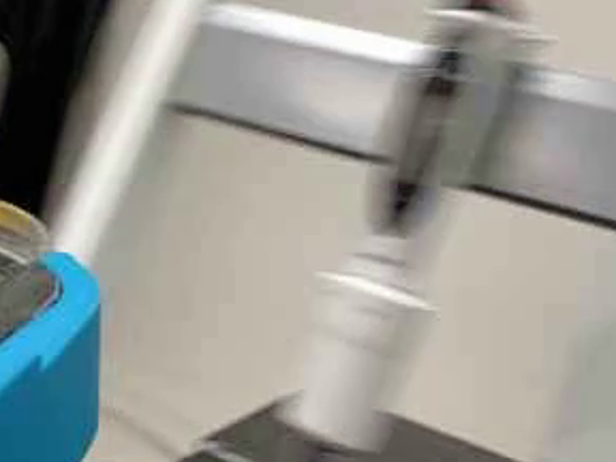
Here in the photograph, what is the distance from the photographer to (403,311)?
0.30 meters

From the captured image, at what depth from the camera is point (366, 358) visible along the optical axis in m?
0.31

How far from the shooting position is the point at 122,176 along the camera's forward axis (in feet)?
1.30

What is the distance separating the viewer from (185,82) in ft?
1.27

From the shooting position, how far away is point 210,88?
0.38 meters

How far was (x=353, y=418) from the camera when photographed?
1.020 feet
